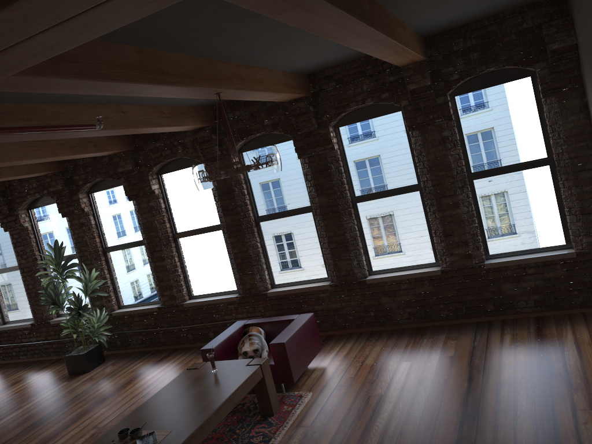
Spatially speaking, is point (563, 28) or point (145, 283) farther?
point (145, 283)

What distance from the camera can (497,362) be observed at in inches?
196

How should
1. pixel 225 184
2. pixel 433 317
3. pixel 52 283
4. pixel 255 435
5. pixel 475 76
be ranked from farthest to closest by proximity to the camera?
1. pixel 52 283
2. pixel 433 317
3. pixel 475 76
4. pixel 255 435
5. pixel 225 184

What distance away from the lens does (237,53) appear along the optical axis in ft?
14.5

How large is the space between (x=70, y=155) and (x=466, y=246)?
505 cm

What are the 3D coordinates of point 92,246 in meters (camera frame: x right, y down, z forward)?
(-3.33, 0.79, 8.40)

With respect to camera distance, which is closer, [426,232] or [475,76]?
[475,76]

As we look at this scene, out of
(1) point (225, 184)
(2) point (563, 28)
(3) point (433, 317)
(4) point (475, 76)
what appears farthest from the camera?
(3) point (433, 317)

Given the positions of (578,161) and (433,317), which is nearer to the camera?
(578,161)

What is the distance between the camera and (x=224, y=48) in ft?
13.7

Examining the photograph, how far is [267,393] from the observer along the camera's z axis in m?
4.97

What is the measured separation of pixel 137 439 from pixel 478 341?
3591 millimetres

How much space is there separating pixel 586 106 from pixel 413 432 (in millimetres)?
3725

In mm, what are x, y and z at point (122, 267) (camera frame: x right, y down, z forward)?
(-2839, 1142, 8398)

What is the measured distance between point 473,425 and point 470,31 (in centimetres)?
399

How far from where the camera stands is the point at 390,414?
4.52 meters

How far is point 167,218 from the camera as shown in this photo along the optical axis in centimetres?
785

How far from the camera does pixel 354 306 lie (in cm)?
673

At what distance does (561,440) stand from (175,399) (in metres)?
3.12

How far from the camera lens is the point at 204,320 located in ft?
25.3

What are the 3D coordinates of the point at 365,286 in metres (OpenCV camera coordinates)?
(0.90, 1.14, 6.62)

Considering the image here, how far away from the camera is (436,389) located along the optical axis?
15.6 ft

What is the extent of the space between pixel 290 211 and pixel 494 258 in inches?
105
